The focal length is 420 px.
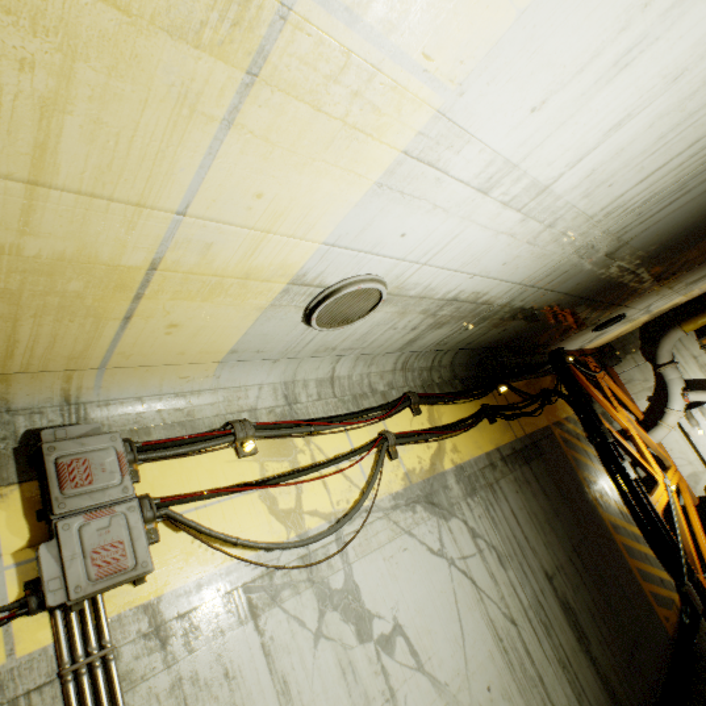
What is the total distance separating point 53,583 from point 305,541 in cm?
205

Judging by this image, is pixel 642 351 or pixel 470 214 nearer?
pixel 470 214

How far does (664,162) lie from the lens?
13.6ft

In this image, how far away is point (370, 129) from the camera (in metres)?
2.31

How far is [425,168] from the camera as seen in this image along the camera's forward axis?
9.16 feet

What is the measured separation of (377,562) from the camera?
457cm

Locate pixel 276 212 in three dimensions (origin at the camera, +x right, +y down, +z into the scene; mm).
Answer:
(-468, -849, 2576)

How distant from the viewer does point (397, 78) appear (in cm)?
210

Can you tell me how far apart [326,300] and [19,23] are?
2.54 metres

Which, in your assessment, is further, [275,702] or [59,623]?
[275,702]

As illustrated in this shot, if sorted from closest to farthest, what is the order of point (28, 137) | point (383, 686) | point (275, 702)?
point (28, 137), point (275, 702), point (383, 686)

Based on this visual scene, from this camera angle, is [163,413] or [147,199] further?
[163,413]

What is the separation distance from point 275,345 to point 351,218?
1.76m

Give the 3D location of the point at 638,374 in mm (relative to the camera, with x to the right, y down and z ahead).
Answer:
(10007, 772, 15109)

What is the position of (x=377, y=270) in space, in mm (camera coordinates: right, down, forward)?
(212, -721, 3742)

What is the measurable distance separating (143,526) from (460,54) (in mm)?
3657

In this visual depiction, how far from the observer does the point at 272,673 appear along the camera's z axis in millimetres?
3331

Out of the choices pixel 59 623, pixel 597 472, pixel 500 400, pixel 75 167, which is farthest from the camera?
pixel 597 472

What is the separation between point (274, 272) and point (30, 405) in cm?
212

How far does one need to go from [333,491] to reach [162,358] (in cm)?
235

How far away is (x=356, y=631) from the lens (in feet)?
13.1

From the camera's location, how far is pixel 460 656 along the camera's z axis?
462cm

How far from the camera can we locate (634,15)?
2378mm
